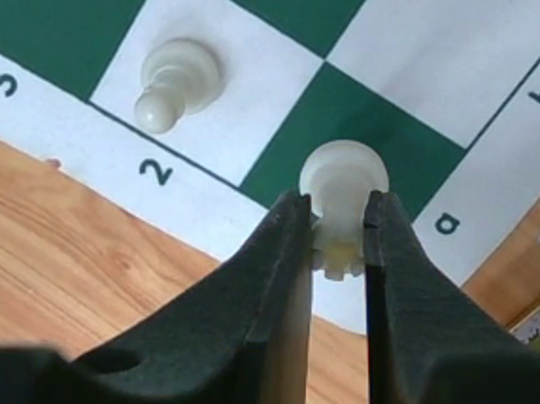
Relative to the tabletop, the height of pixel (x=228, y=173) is 0.0 centimeters.
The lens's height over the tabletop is 16.1 centimeters.
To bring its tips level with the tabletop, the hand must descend 3.0 centimeters.
